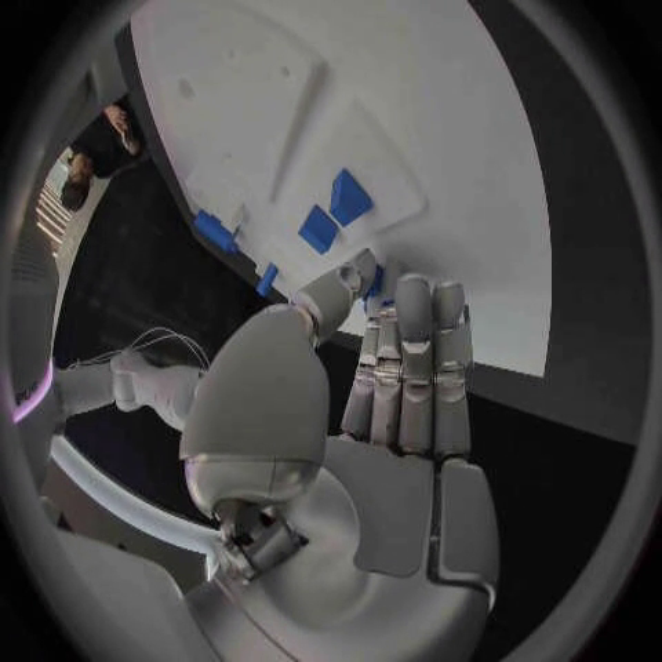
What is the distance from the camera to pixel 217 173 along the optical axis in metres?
0.126

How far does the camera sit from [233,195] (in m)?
0.153

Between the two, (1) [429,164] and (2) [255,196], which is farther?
(2) [255,196]

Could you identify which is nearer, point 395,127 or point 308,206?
point 395,127

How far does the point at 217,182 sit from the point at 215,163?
0.086 ft

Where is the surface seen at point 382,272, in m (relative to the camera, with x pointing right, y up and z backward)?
(0.033, 0.032, -0.122)

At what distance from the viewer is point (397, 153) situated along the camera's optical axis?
0.214 ft

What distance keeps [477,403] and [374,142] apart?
1.110 feet

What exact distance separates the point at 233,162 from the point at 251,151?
3.0cm

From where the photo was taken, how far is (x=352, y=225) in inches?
4.33

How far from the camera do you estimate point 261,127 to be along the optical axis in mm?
74

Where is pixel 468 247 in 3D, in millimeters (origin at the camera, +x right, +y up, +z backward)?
(72, 36, -82)

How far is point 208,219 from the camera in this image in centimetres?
20.5

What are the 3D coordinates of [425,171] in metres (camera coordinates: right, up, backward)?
(0.041, 0.056, -0.066)

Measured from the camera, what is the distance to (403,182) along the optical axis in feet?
0.231

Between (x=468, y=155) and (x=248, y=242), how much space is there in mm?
277

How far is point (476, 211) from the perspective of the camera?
0.212 ft

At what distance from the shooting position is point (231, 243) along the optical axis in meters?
0.233

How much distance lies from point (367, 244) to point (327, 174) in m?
0.051

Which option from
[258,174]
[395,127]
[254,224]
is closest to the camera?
[395,127]

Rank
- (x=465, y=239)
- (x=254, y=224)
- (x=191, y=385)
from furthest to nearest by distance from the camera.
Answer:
(x=191, y=385)
(x=254, y=224)
(x=465, y=239)

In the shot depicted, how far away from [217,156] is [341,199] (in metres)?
0.118

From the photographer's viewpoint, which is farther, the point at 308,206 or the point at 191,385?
the point at 191,385
